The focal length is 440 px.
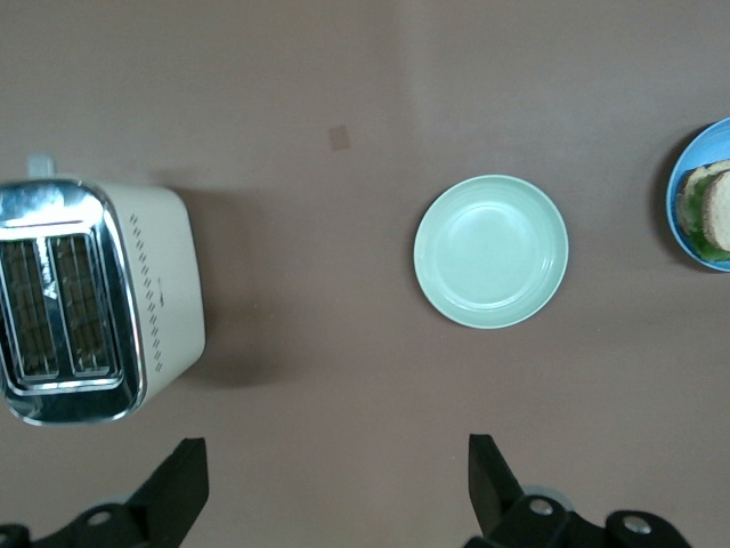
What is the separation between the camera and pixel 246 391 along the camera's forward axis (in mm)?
633

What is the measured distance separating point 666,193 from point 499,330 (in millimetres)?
274

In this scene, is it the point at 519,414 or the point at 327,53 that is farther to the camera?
the point at 519,414

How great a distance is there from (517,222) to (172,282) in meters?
0.435

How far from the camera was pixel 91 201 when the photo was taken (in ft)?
1.349

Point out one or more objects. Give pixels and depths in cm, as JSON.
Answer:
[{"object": "pale mint-green plate", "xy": [491, 251], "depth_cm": 58.5}]

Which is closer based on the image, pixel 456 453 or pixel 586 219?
pixel 586 219

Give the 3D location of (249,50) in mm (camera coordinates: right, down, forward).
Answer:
(-152, -291, 560)

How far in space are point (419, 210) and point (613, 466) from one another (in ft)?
1.529

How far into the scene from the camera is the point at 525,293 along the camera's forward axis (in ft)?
1.931

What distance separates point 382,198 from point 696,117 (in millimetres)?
413

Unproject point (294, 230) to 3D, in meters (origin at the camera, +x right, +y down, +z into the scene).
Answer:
(-0.099, -0.066, 0.595)

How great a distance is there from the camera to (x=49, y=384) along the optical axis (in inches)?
17.25

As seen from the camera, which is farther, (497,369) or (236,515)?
(236,515)

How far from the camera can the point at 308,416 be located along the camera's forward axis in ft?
2.089

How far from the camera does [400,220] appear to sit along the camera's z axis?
589 millimetres

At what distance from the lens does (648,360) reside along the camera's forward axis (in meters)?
0.611

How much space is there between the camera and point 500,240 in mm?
583
